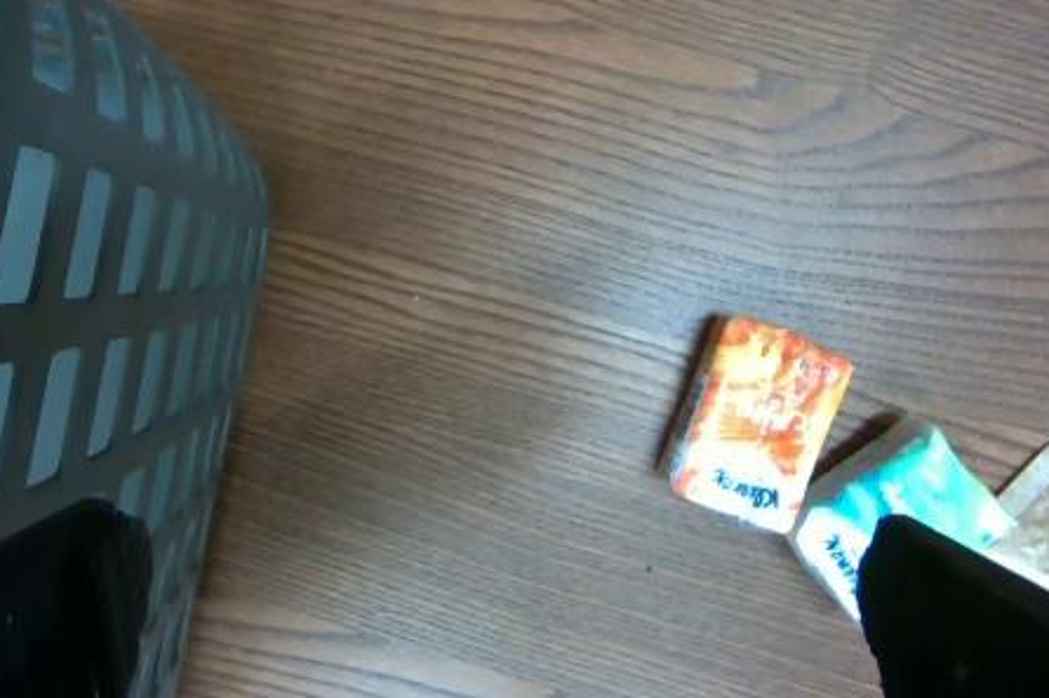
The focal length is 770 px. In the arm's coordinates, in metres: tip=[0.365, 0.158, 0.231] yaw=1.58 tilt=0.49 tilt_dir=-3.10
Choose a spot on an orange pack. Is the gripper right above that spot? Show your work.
Orange pack: at (767, 381)
Where the gripper would land: (505, 373)
Offset right in the picture ≈ 0.105 m
Offset up in the picture ≈ 0.001 m
Picture right, in the arm's axes = (cos(yaw), sin(yaw)) = (cos(1.58), sin(1.58)) = (-0.009, 1.000)
Picture up, in the arm's axes = (-sin(yaw), cos(yaw)) = (-1.000, -0.009)
Move = offset right × picture right + offset up × picture up = 0.105 × (-0.009, 1.000) + 0.001 × (-1.000, -0.009) = (-0.002, 0.105) m
New position = tip + move = (0.365, 0.158) + (-0.002, 0.105) = (0.363, 0.263) m
Distance to move = √((-0.002)² + 0.105²) = 0.105 m
Lined up (within 0.02 m)? 0.105 ≥ 0.02, so no
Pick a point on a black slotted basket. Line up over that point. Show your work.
Black slotted basket: at (5, 238)
Where the gripper would land: (505, 373)
Offset right in the picture ≈ -0.079 m
Offset up in the picture ≈ 0.041 m
Picture right, in the arm's axes = (cos(yaw), sin(yaw)) = (cos(1.58), sin(1.58)) = (-0.009, 1.000)
Picture up, in the arm's axes = (-sin(yaw), cos(yaw)) = (-1.000, -0.009)
Move = offset right × picture right + offset up × picture up = -0.079 × (-0.009, 1.000) + 0.041 × (-1.000, -0.009) = (-0.040, -0.079) m
New position = tip + move = (0.365, 0.158) + (-0.040, -0.079) = (0.325, 0.079) m
Distance to move = √((-0.040)² + (-0.079)²) = 0.089 m
Lined up to begin with (within 0.02 m)? 0.089 ≥ 0.02, so no
